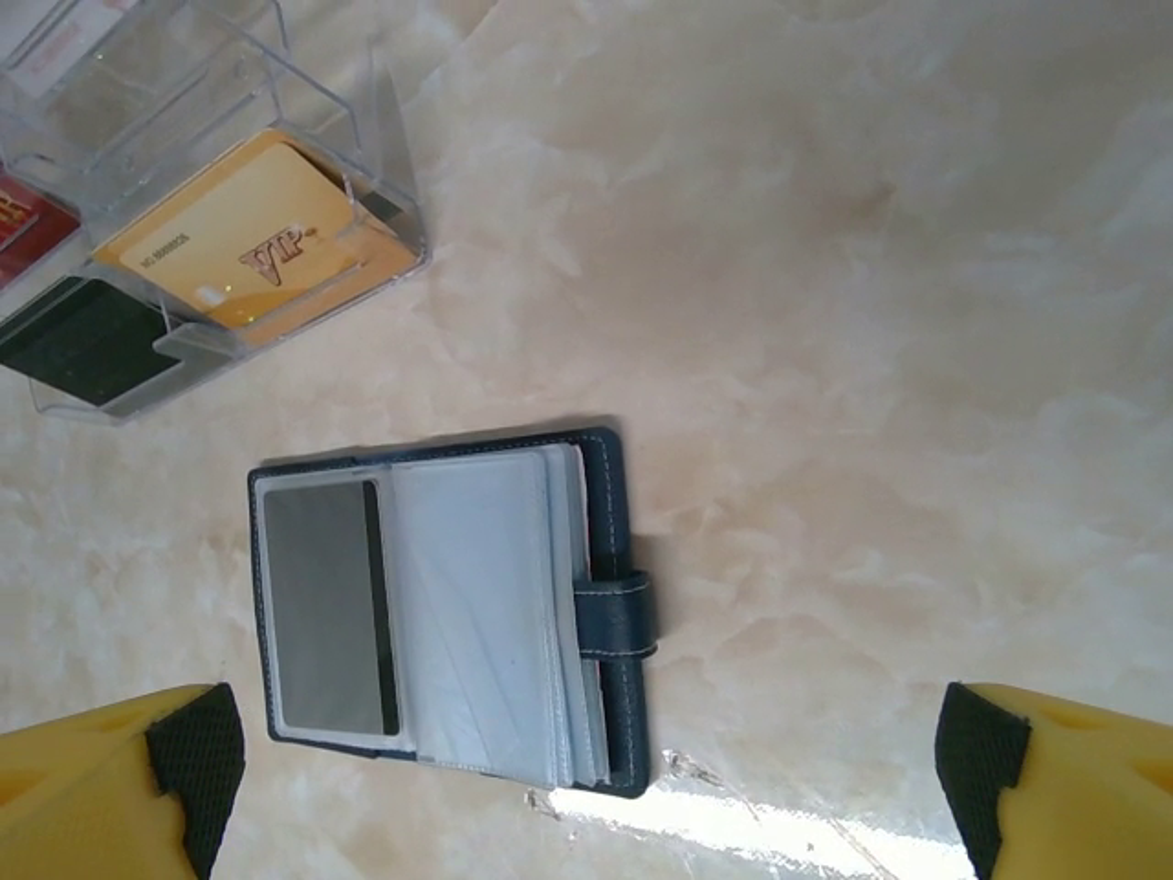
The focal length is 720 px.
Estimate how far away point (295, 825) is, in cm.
27.3
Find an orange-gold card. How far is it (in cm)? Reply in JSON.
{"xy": [248, 241], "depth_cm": 22.7}
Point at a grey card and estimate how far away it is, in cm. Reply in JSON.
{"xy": [327, 607], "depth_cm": 24.8}
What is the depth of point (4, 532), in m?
0.382
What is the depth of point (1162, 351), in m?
0.146
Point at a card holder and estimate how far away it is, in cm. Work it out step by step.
Pixel: (442, 626)
Opposite edges: (439, 443), (471, 771)
Size in pixels = sqrt((471 - 439)^2 + (771 - 443)^2) = 330 px
True size: about 10.1 cm
Distance from the camera = focal length * true size / size in pixels = 720 * 10.1 / 330 = 22.0 cm
